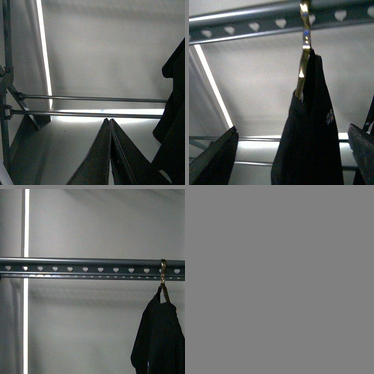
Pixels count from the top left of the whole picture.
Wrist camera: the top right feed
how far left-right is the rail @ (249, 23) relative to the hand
6.2 cm left

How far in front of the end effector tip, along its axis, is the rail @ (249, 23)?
about 25.4 cm

